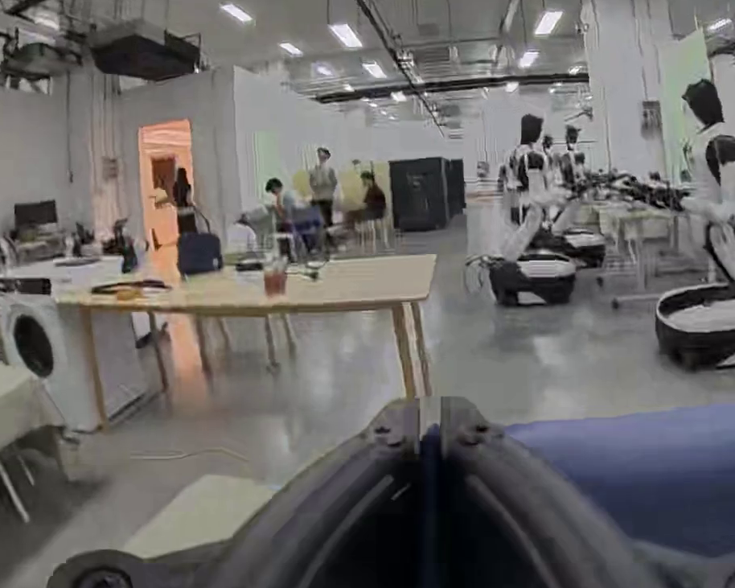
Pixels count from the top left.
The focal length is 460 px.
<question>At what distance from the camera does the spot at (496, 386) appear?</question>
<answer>Depth: 241.0 cm.</answer>
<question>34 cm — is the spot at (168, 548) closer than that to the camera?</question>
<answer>nope</answer>
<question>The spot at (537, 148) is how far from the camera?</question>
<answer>Looks like 329.1 cm.</answer>
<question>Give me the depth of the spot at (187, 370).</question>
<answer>303.3 cm.</answer>
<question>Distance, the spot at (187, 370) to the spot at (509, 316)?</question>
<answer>Straight line: 240.9 cm.</answer>
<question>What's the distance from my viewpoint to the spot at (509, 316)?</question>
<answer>It's 348.0 cm away.</answer>
